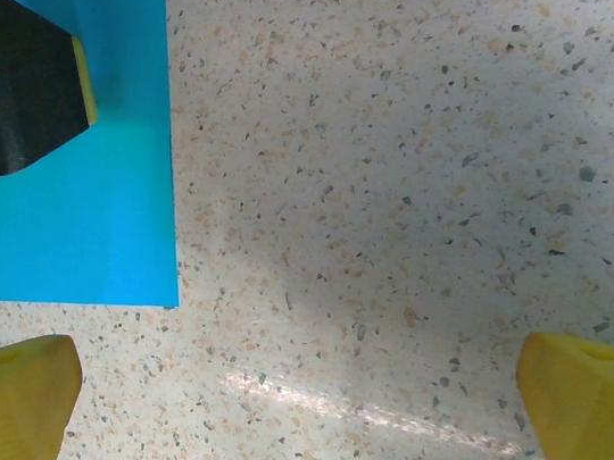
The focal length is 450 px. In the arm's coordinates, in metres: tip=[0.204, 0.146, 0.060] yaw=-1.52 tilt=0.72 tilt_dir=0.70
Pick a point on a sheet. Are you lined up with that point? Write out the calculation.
Sheet: at (96, 199)
Going straight down, the gripper lands at: (373, 316)
Error right in the image ≈ -0.127 m
Error up in the image ≈ 0.042 m
Image right, in the arm's axes = (cos(yaw), sin(yaw)) = (cos(-1.52), sin(-1.52)) = (0.051, -0.999)
Image up, in the arm's axes = (-sin(yaw), cos(yaw)) = (0.999, 0.051)
Move = error right * image right + error up * image up = -0.127 * (0.051, -0.999) + 0.042 * (0.999, 0.051) = (0.035, 0.129) m
Goal = tip + move = (0.204, 0.146) + (0.035, 0.129) = (0.239, 0.275) m
Length of the move = sqrt(0.035^2 + 0.129^2) = 0.134 m
Lined up (within 0.02 m)? 0.134 >= 0.02, so no
